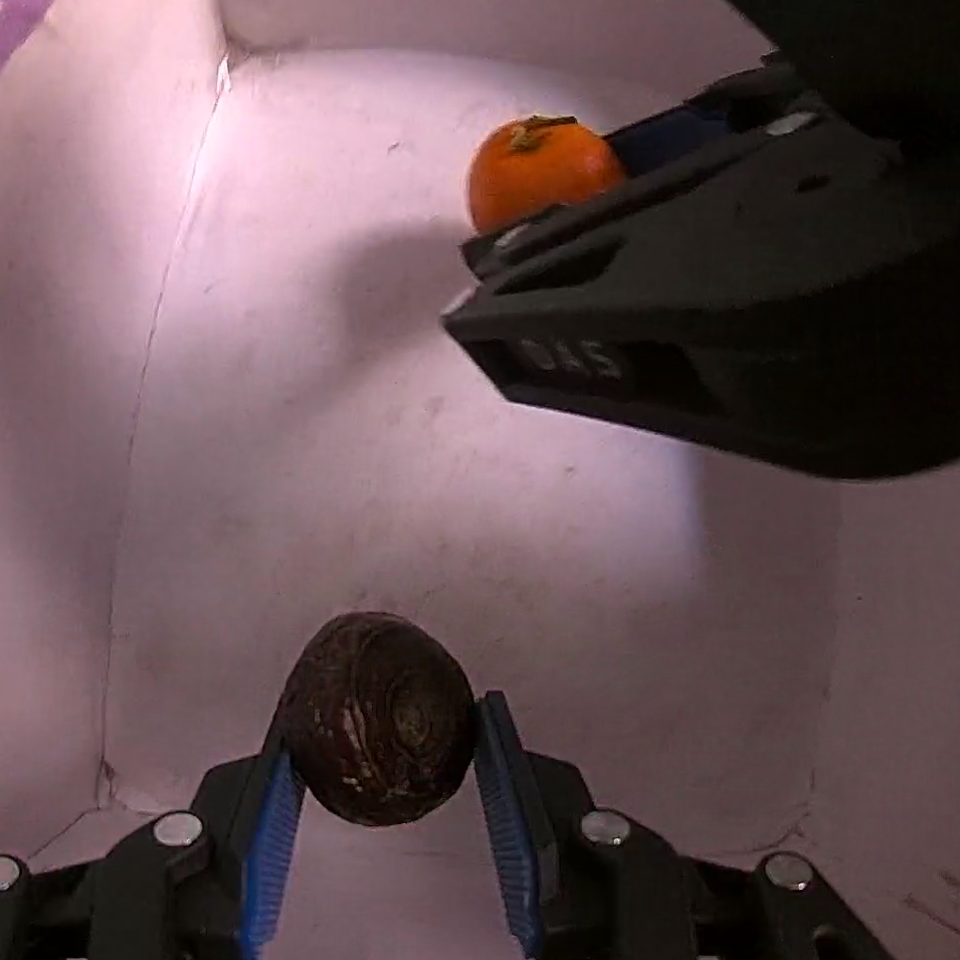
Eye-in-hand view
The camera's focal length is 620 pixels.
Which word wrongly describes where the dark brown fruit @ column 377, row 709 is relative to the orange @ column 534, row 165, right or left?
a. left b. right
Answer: b
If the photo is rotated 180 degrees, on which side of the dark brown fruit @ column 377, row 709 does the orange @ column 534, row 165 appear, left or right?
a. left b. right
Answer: a
